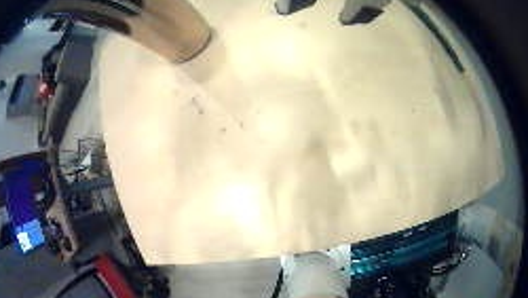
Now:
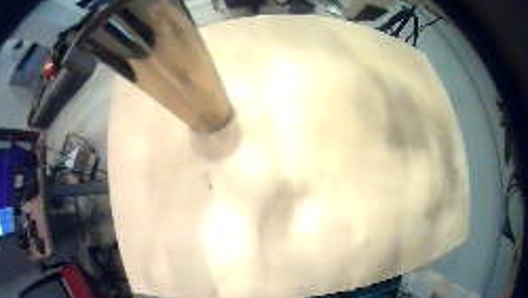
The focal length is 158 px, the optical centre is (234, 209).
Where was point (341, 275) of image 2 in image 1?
[393, 208]
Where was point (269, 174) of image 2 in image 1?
[272, 81]
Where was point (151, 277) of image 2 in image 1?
[163, 243]
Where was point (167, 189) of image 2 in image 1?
[160, 134]
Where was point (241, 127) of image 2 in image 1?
[228, 45]
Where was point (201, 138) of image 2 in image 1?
[187, 69]
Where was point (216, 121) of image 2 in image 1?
[196, 43]
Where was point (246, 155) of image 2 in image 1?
[239, 68]
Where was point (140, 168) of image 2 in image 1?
[132, 123]
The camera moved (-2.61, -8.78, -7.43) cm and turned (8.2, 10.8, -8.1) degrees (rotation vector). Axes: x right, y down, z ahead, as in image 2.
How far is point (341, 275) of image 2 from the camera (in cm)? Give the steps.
In image 1: (393, 208)
Lens distortion: too large to triangulate
Depth ~ 29.6 cm
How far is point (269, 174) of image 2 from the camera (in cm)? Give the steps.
In image 1: (272, 81)
Lens distortion: too large to triangulate
Depth ~ 30.3 cm
